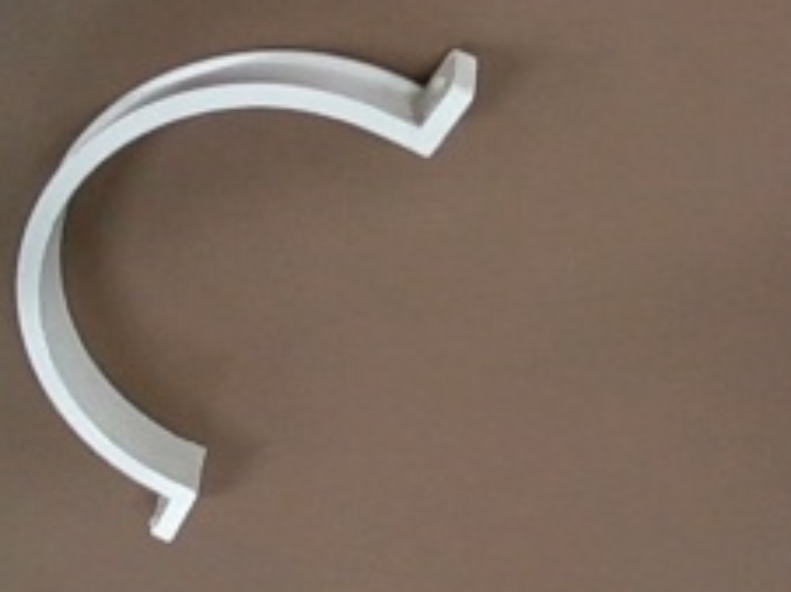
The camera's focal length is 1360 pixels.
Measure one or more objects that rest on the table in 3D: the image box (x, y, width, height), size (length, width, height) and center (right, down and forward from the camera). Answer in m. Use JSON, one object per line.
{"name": "white curved plastic part", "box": [18, 49, 458, 490], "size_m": [0.189, 0.090, 0.022], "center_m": [-0.061, -0.018, 0.423]}

